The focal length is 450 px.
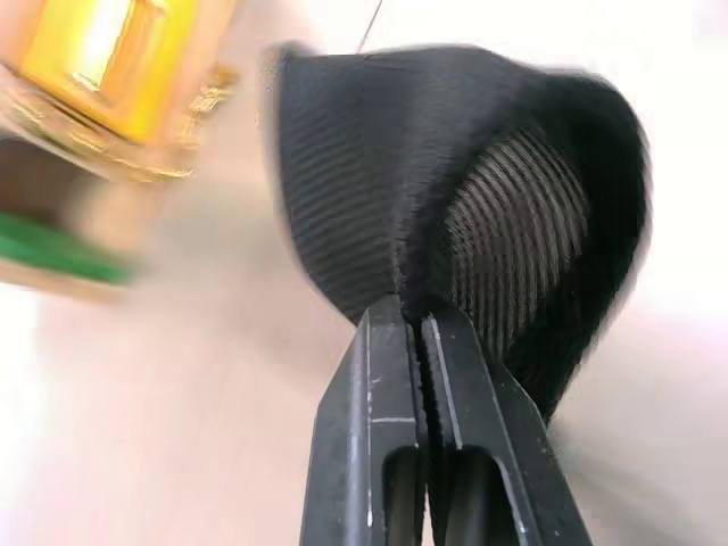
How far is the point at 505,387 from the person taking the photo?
0.213 ft

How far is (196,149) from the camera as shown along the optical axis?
0.248 m

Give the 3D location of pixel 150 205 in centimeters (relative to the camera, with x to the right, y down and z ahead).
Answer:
(-11.6, -3.9, 24.2)

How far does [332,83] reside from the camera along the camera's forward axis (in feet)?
0.392

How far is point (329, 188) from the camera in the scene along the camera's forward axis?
114mm

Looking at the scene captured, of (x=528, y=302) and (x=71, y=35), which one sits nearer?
(x=528, y=302)

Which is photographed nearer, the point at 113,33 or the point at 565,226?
the point at 565,226

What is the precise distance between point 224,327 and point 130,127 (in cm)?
13.2

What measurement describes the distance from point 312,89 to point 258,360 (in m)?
0.116

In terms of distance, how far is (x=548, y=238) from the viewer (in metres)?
0.105

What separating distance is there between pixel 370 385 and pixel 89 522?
0.191 meters

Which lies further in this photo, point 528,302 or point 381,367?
point 528,302

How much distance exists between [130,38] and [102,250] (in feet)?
0.369

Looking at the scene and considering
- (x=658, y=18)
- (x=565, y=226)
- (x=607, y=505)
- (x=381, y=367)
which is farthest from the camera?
(x=658, y=18)

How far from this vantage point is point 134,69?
238 mm

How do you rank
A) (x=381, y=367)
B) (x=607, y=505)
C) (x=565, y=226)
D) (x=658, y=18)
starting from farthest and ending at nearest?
(x=658, y=18) → (x=607, y=505) → (x=565, y=226) → (x=381, y=367)

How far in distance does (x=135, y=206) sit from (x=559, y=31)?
0.233 m

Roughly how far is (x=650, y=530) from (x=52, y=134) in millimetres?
302

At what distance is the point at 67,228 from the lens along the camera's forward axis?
23.8 centimetres

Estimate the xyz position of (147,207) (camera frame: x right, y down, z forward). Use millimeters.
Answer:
(-118, -38, 243)

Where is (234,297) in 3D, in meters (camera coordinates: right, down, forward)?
(-0.060, 0.010, 0.208)

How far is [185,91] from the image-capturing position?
26.6 cm

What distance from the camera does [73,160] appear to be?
237mm
